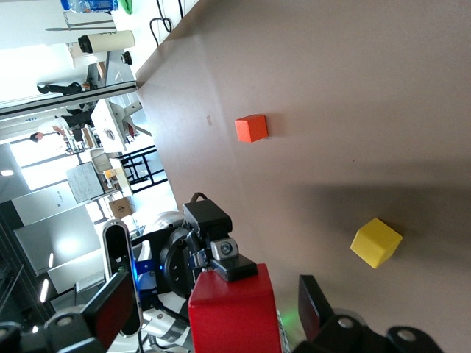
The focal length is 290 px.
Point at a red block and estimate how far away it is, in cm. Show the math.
Location: (232, 315)
Edge pixels: (190, 320), (275, 307)
Size in pixels = √((275 − 190)² + (320 − 307)²) = 86 px
Physical size ≈ 4.5 cm
Depth = focal length × physical size ÷ size in pixels = 290 × 4.5 ÷ 86 = 15.2 cm
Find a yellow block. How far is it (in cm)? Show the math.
Location: (375, 243)
Edge pixels: (362, 258), (388, 226)
Size in pixels = √((388 − 362)² + (258 − 226)²) = 41 px
Physical size ≈ 6.5 cm
Depth = focal length × physical size ÷ size in pixels = 290 × 6.5 ÷ 41 = 46.0 cm
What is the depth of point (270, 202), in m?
0.734
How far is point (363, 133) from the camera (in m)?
0.435
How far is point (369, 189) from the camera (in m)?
0.462
